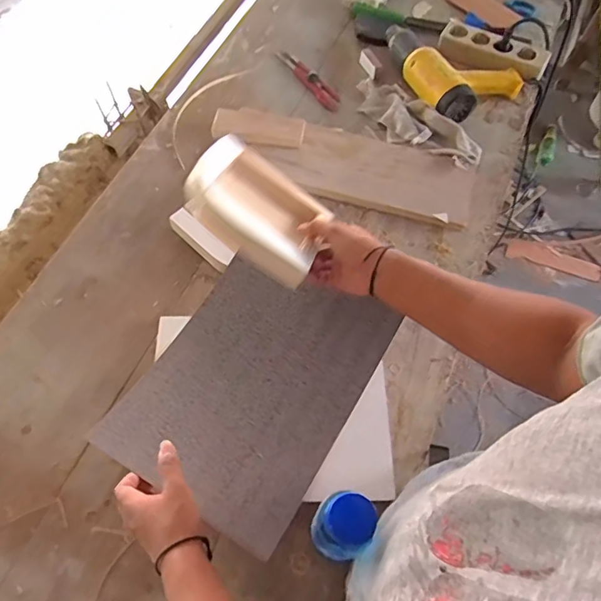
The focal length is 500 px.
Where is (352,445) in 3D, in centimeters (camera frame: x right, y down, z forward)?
(6.6, 18.3, 63.3)

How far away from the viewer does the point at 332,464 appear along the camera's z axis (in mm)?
628

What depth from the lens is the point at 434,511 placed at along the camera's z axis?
0.35 metres

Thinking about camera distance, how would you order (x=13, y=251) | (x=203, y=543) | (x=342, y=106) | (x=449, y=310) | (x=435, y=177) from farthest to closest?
(x=13, y=251), (x=342, y=106), (x=435, y=177), (x=449, y=310), (x=203, y=543)

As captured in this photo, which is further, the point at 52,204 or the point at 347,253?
the point at 52,204

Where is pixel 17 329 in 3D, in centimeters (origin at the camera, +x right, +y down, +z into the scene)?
(-38.9, 4.0, 69.1)

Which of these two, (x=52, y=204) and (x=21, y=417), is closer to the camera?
(x=21, y=417)

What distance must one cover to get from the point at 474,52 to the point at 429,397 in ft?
2.24

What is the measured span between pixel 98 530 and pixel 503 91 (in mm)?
965

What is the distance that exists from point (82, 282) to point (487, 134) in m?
0.72

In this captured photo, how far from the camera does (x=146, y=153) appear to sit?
2.778ft

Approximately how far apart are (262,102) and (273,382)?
1.838ft

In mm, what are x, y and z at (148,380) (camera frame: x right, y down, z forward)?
(-197, 103, 647)

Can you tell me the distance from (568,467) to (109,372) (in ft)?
1.89

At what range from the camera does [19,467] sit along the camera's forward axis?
1.992 feet

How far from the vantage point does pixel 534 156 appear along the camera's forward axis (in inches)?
75.27

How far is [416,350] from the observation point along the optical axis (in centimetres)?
70.1

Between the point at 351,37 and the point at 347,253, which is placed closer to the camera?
the point at 347,253

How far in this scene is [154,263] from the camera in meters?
0.75

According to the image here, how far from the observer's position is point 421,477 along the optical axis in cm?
57.1

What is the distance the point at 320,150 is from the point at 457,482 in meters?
0.63

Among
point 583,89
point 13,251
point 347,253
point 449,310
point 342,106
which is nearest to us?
point 449,310

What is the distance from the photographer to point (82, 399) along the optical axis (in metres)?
0.66
